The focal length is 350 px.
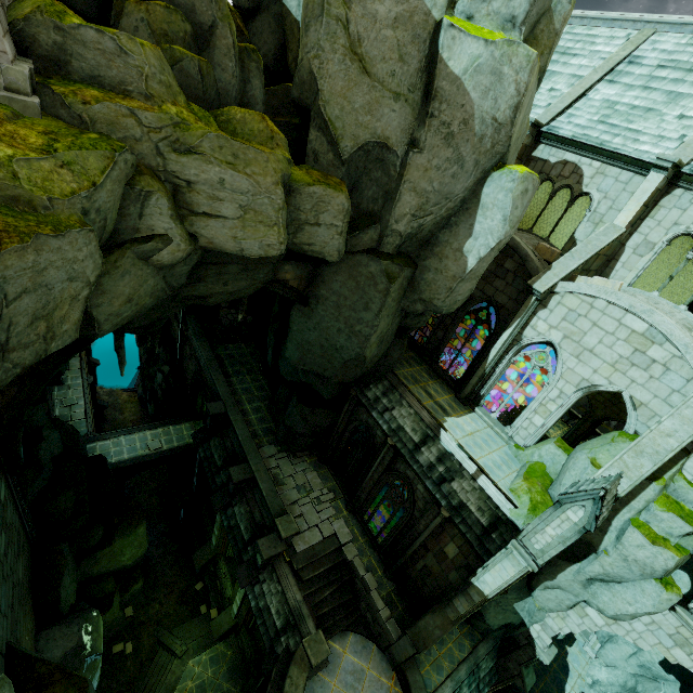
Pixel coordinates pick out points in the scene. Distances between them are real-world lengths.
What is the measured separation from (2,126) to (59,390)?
1081 inches

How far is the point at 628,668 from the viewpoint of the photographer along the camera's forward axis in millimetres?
23188

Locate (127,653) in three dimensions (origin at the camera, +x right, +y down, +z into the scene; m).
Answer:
(-11.86, 16.60, 18.73)

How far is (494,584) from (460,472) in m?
3.77

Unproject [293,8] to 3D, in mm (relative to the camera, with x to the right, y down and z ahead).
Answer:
(-2308, -14870, 15227)

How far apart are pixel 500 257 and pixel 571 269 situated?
2775 millimetres

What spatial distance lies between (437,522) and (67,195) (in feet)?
49.4

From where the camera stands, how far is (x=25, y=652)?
9.30 meters

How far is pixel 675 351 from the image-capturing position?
10930mm

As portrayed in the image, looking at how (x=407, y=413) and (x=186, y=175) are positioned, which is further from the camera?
(x=407, y=413)

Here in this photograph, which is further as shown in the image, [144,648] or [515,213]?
[144,648]

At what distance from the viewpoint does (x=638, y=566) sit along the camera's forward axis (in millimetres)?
11125

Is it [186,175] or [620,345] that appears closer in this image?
[186,175]

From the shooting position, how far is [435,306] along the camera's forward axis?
13.2m

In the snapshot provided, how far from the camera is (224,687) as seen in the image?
18516mm

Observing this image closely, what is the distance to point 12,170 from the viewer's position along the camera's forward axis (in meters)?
5.11

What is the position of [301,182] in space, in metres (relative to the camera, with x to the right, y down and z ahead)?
(-1.30, -4.75, 10.02)

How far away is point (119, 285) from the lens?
7.48 metres

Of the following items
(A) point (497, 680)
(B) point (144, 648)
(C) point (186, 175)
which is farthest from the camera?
(B) point (144, 648)

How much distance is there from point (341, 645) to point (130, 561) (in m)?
12.8

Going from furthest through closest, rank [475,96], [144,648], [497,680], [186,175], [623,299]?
[144,648]
[497,680]
[623,299]
[475,96]
[186,175]

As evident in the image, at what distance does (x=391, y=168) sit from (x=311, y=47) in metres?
3.97

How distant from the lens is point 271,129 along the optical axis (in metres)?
10.1
